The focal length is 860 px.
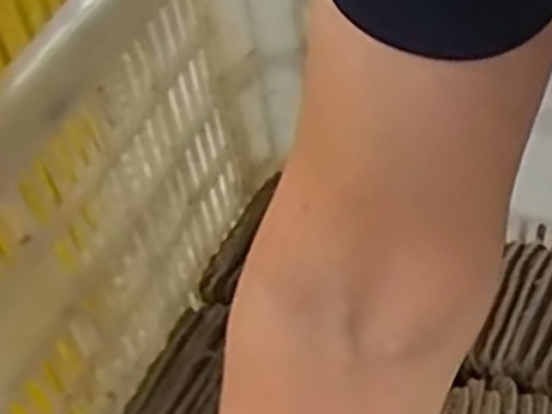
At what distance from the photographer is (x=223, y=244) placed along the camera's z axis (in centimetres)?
63.2

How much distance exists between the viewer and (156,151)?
0.532 meters

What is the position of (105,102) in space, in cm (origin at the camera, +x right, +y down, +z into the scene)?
(-8.6, -5.3, 46.6)

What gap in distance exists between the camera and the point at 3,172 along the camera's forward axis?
1.333 ft

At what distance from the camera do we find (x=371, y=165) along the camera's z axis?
25.7cm

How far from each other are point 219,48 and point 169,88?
6.2cm

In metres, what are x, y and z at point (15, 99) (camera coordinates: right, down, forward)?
(-0.113, -0.047, 0.407)

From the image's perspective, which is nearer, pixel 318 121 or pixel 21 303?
pixel 318 121

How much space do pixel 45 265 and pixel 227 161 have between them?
20.2cm

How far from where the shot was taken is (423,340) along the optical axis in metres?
0.294

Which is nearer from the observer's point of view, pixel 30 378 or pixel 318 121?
pixel 318 121

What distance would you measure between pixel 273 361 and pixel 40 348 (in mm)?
197

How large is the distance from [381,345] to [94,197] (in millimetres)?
235

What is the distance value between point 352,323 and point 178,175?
28.7 centimetres

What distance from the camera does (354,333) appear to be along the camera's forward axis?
0.961 feet

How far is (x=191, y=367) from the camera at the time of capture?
0.565m

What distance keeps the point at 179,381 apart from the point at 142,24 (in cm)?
22.2

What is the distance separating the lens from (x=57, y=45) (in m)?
0.424

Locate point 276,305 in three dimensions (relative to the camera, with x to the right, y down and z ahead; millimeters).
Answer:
(0, 34, 299)

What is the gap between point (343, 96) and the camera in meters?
0.246
